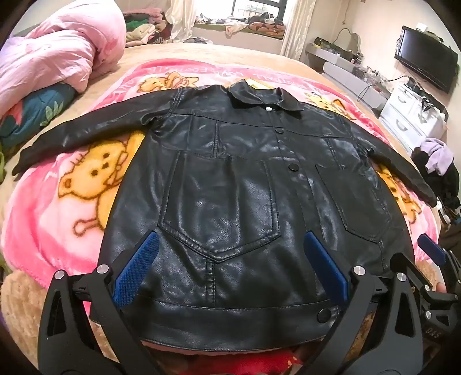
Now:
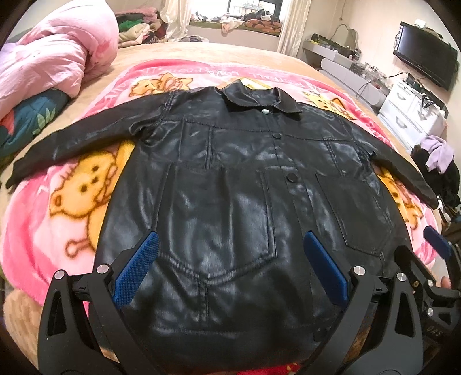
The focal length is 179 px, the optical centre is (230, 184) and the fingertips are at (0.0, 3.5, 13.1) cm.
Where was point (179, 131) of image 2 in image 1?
[188, 124]
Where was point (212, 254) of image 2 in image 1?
[220, 231]
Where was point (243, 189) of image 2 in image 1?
[248, 175]
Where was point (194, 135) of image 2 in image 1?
[201, 127]
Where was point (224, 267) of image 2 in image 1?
[231, 243]
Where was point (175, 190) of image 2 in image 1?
[185, 174]
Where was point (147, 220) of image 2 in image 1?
[158, 200]
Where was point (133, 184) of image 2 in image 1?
[144, 168]
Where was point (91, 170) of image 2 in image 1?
[101, 156]
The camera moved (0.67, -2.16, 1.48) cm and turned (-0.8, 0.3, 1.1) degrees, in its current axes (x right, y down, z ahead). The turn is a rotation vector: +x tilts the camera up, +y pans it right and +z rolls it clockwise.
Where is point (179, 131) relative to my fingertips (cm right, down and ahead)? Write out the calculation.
Match in image 1: (188, 124)
Lens distortion: small
Without the rotation = (188, 124) rotated by (0.8, -0.3, -1.1) degrees = (186, 122)
Disparity in y = 122 - 131 = -9 px, too small to triangulate
Depth ≈ 28.3 cm
Right of the camera ≈ -8.5 cm
Down from the camera ≈ -8.9 cm
Offset = (right, down, depth) - fingertips = (-8.5, -8.9, 28.3) - (0.0, 3.5, 13.1) = (-8.5, -12.4, 15.2) cm
Is that point where the fingertips would close? no
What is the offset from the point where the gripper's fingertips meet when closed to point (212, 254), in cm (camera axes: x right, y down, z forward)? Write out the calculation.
Match in image 1: (220, 231)
Lens distortion: too large to triangulate
Depth ≈ 16.0 cm
Right of the camera ≈ -1.7 cm
Down from the camera ≈ 6.6 cm
Offset = (right, down, depth) - fingertips = (-1.7, 6.6, 16.0) - (0.0, 3.5, 13.1) = (-1.7, 3.1, 2.9) cm
Is that point where the fingertips would close? no
